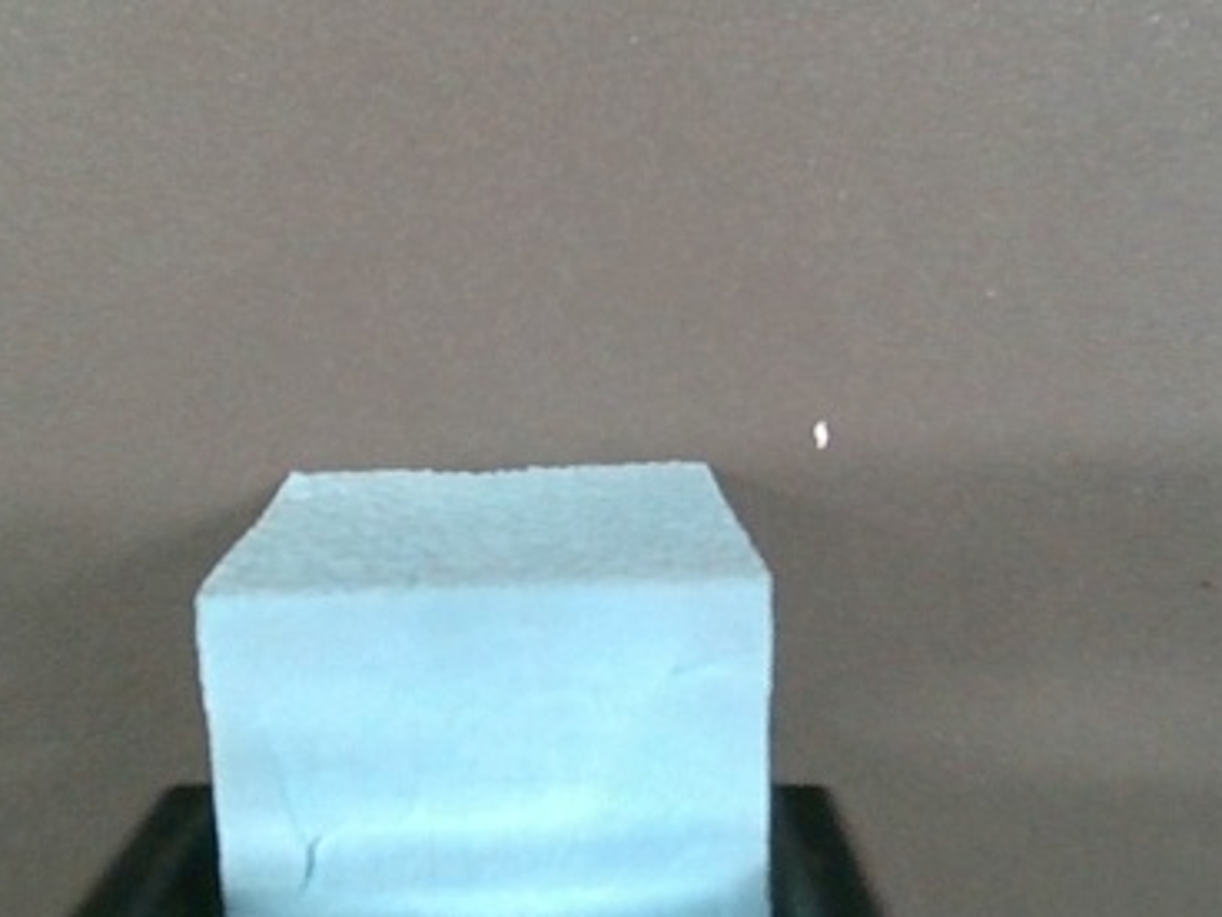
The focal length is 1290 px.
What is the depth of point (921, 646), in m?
0.195
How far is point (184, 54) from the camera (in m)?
0.177
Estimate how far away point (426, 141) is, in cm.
18.0
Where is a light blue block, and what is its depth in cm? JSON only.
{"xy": [486, 689], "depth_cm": 12.9}
